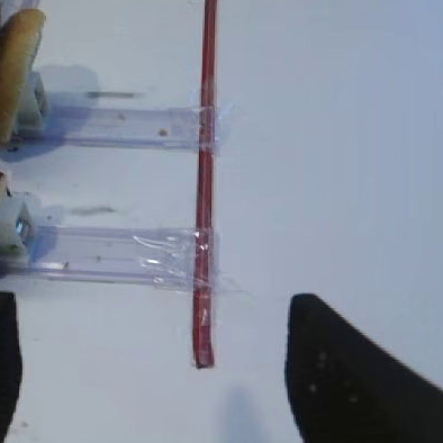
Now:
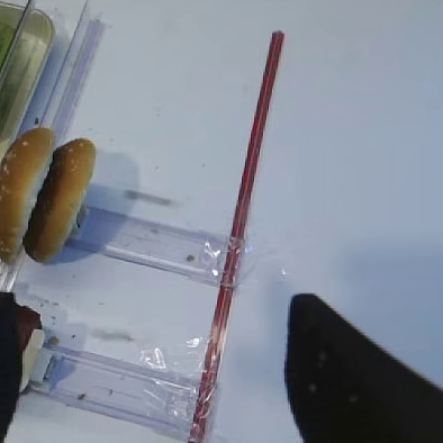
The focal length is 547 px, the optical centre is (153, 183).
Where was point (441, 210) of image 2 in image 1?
[400, 60]
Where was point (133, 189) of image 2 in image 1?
[94, 90]
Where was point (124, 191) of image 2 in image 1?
[85, 93]
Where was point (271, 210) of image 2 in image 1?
[236, 85]
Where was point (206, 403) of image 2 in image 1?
[205, 252]
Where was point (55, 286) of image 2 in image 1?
[24, 177]
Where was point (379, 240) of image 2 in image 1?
[348, 90]
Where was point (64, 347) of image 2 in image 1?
[41, 226]
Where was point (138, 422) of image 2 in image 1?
[134, 281]
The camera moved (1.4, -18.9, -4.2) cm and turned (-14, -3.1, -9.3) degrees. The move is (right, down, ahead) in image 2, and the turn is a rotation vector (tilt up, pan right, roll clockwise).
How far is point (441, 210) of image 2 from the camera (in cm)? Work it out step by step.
Same point in image 1: (400, 60)
Lens distortion: small
Without the rotation = (400, 60) rotated by (14, 3.1, 9.3) degrees = (489, -46)
Shift in y = -46 - 210 = -256 px
Pixels from centre = -46 - 183 = -229 px
Depth = (focal length * move down - pixels from centre * move ahead) / shift = (547 * (-18.9) - (-229) * (-4.2)) / (-256) = (-10338.3 - 961.8) / (-256) = -11300.1 / (-256) = 44.1 cm
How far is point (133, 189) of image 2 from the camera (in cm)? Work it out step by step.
Same point in image 1: (94, 90)
Lens distortion: small
Without the rotation = (94, 90) rotated by (14, 3.1, 9.3) degrees = (149, -62)
Shift in y = -62 - 189 = -251 px
Pixels from centre = -62 - 183 = -245 px
Depth = (focal length * move down - pixels from centre * move ahead) / shift = (547 * (-18.9) - (-245) * (-4.2)) / (-251) = (-10338.3 - 1029) / (-251) = -11367.3 / (-251) = 45.3 cm
